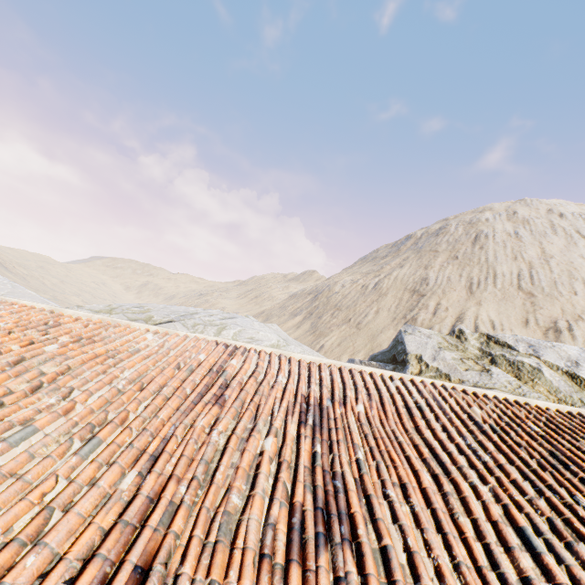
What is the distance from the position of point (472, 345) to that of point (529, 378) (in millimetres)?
3090

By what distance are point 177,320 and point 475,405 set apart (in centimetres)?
1525

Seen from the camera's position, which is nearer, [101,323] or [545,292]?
[101,323]

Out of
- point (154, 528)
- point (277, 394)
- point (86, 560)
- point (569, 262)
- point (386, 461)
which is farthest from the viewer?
point (569, 262)

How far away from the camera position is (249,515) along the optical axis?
2.18 metres

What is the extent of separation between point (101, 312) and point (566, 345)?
22256 millimetres

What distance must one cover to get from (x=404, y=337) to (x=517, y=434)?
11990 millimetres

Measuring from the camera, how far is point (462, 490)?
2.82 m

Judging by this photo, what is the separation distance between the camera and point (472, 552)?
87.1 inches

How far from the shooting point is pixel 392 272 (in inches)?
2135

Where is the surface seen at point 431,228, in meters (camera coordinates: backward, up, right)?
(-74.44, 16.17, 35.47)

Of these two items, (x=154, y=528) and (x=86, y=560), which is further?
(x=154, y=528)

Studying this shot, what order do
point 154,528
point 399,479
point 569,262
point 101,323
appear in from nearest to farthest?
point 154,528
point 399,479
point 101,323
point 569,262

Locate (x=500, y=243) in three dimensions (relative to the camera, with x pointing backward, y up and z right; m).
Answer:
(-50.22, 8.40, 35.70)

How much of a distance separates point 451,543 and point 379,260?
7574cm

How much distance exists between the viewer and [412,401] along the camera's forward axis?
4562 millimetres

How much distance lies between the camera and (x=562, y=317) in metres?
32.1

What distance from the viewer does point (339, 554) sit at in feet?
6.68

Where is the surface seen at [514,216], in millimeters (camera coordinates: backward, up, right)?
(-59156, 15436, 44829)

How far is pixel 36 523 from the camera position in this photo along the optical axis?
187 cm

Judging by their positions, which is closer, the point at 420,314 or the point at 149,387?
the point at 149,387

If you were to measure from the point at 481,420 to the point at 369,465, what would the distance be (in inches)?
96.1

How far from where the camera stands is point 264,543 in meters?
2.01
